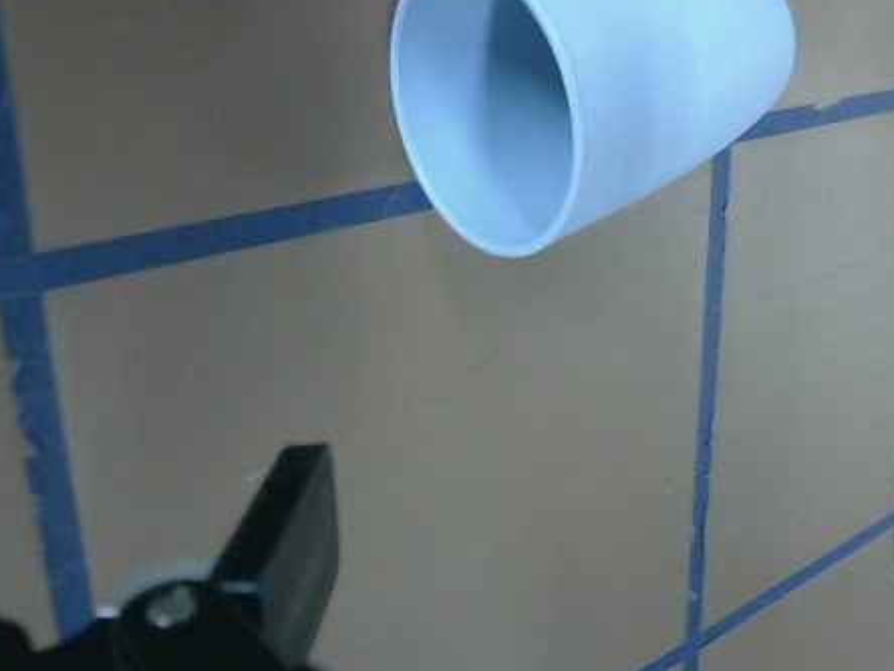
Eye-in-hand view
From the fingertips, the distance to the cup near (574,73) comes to 4.0 in.
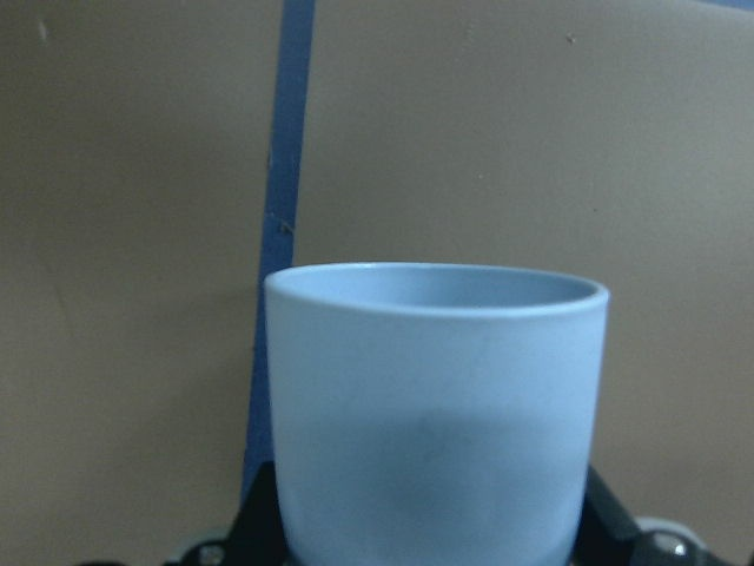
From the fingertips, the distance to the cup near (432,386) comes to 2.3 in.
